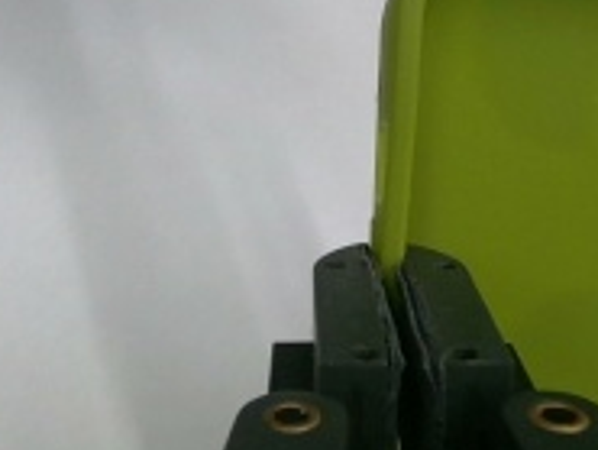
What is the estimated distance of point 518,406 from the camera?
0.06m

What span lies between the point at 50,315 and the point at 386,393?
5.53 inches

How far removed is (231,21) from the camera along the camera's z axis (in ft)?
0.91

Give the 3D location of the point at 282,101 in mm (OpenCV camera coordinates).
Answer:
(-6, -45, 261)

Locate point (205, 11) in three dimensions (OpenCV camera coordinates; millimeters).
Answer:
(-35, -81, 275)

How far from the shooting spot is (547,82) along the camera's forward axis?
0.10 meters

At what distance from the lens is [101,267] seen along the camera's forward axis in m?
0.20

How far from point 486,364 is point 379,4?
27.2cm

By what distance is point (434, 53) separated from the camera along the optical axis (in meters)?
0.10

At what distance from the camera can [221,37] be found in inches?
10.60

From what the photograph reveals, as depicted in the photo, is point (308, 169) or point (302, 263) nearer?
point (302, 263)

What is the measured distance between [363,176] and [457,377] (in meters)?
0.19

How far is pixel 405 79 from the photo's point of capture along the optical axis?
85mm

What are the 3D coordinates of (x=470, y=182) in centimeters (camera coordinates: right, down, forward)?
(2.4, -0.6, 9.8)

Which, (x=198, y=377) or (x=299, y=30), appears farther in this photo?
(x=299, y=30)

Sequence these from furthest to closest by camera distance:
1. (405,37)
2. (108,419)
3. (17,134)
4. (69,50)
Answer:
(69,50)
(17,134)
(108,419)
(405,37)

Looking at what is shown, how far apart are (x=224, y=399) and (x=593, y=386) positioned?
112 millimetres

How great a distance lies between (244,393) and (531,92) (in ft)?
0.41

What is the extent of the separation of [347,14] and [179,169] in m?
0.12

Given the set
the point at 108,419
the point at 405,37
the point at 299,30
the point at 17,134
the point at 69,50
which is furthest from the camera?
the point at 299,30

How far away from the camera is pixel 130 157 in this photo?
0.741ft

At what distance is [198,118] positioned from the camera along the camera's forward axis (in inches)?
9.58

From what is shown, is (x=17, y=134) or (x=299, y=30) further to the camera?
(x=299, y=30)
